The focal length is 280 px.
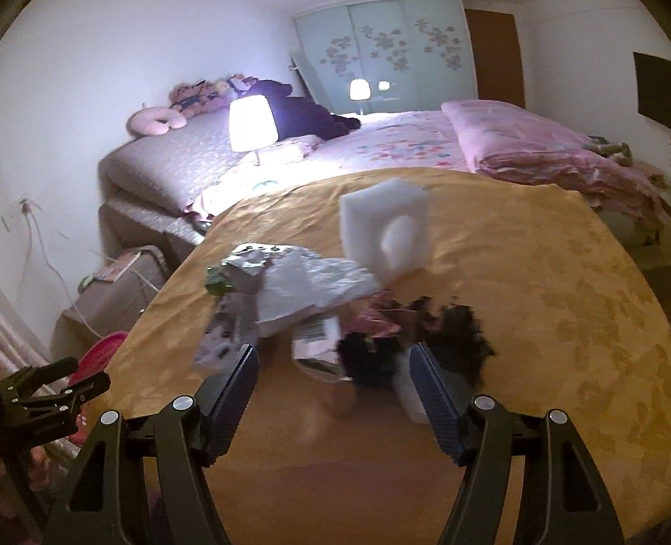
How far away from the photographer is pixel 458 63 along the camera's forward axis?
95.63 inches

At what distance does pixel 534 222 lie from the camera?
27.0 centimetres

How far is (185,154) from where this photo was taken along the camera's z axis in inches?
41.93

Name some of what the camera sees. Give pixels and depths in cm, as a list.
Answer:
- golden-yellow patterned cloth (537, 299): 18.9 cm
- barcode (316, 335): 16.9 cm
- scooped hollow (381, 225): 19.7 cm
- crumpled white paper sheet (318, 285): 18.7 cm
- lit white table lamp (252, 122): 80.2 cm

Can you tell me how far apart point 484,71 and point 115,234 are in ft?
13.195

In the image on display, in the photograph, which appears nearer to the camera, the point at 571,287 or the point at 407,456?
the point at 407,456

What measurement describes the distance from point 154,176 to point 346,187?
95.3 centimetres

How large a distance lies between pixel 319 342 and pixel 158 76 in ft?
6.117

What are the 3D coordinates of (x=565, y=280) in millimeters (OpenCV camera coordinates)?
(221, 5, 196)

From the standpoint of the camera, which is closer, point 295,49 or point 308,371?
point 308,371

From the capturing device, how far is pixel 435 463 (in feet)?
0.392

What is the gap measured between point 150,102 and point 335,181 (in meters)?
1.483

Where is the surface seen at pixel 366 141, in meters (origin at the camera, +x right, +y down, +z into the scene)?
(0.156, -0.657, 1.269)

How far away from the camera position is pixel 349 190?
411 mm

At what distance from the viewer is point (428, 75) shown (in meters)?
2.668

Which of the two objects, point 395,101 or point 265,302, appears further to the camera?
point 395,101

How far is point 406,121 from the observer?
1643 millimetres

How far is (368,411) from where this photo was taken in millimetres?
155
